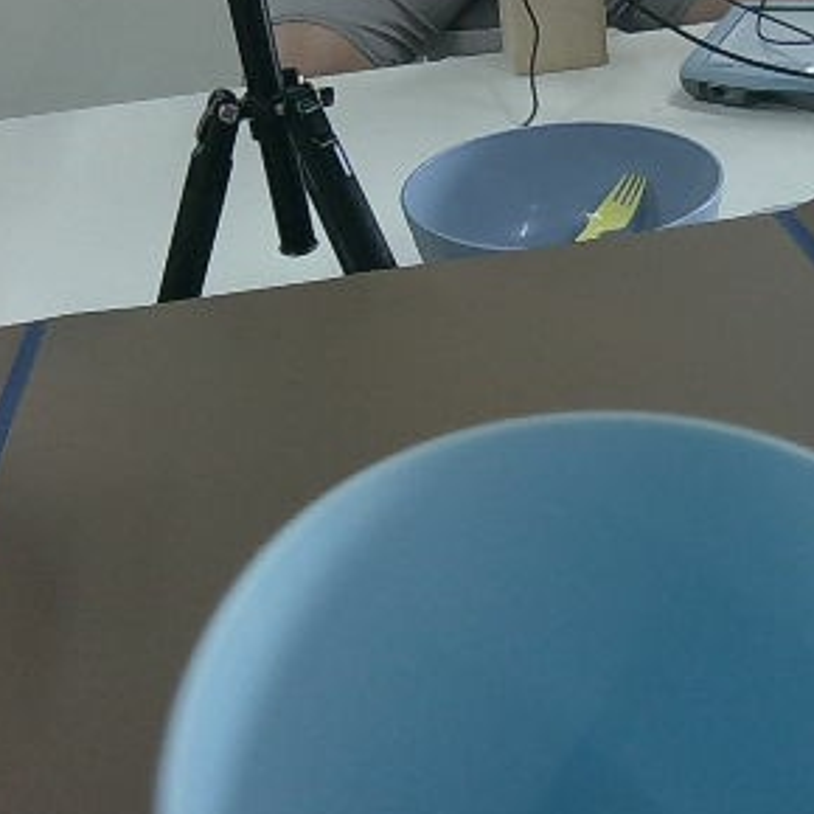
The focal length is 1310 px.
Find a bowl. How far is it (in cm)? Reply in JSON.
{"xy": [520, 186], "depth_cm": 86.9}
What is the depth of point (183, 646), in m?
0.447
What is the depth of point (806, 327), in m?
0.600
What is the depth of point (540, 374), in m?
0.584
